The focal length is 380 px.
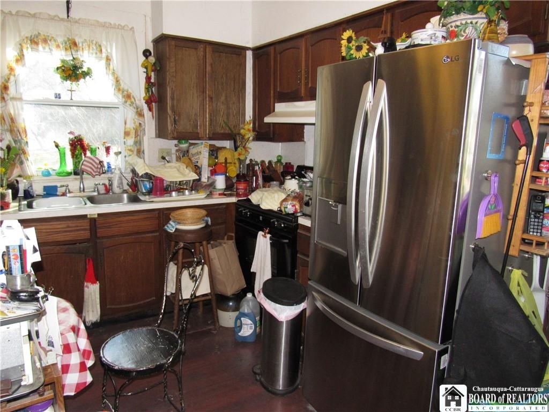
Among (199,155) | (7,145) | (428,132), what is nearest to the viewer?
(428,132)

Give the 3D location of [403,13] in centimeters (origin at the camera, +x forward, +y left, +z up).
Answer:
(204, -69, 102)

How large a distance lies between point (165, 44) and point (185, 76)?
0.93 feet

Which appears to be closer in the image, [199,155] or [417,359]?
[417,359]

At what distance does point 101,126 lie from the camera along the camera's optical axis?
128 inches

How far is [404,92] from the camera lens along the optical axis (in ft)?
4.68

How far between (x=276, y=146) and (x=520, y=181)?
2.47 m

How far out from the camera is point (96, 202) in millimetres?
3029

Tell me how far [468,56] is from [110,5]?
2.94 meters

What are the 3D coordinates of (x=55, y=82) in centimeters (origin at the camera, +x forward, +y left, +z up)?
(302, 172, 97)

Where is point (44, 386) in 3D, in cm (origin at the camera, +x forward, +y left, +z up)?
(114, 68, -54)

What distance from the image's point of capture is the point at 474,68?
4.03 feet

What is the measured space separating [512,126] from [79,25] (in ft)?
10.1

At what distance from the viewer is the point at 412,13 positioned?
2000 millimetres

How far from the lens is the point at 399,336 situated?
59.7 inches

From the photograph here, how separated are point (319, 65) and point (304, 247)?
4.15ft

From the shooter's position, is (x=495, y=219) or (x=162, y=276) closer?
(x=495, y=219)

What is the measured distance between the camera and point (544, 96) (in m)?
1.44

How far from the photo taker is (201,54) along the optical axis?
10.6 ft

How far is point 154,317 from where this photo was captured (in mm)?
2996

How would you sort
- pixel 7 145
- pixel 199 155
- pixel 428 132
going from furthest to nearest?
pixel 199 155 > pixel 7 145 > pixel 428 132

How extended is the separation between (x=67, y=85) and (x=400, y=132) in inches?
109
